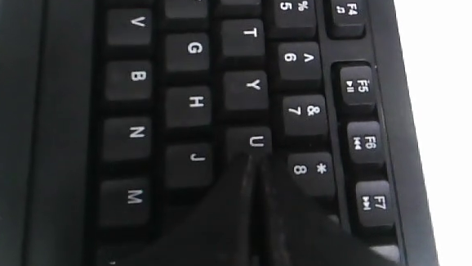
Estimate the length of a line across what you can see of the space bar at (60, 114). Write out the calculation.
Real size ≈ 1.6 cm
Edges: (38, 113), (89, 116)
Apparent size = √((89 − 38)² + (116 − 113)²) = 51 px
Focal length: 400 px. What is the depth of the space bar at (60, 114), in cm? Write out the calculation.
Depth = focal length × real size / apparent size = 400 × 1.6 / 51 = 12.5 cm
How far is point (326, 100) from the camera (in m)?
0.136
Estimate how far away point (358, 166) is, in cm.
12.9
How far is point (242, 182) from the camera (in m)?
0.096
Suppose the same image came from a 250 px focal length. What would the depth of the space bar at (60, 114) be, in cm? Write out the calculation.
Depth = focal length × real size / apparent size = 250 × 1.6 / 51 = 7.8 cm
